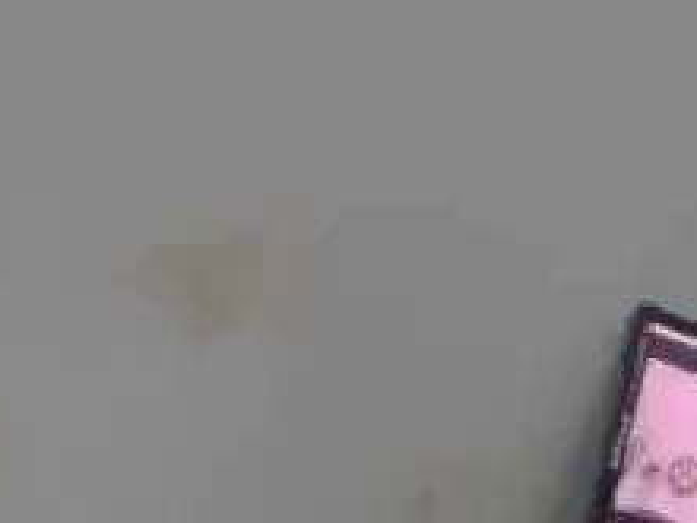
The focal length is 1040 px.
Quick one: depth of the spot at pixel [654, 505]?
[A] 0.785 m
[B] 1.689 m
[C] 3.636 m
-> [A]
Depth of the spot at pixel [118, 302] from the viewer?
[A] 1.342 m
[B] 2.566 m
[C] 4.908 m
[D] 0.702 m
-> [D]
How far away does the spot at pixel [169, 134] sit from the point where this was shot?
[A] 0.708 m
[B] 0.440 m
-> [A]
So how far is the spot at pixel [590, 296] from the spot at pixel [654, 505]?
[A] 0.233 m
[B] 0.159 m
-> [B]
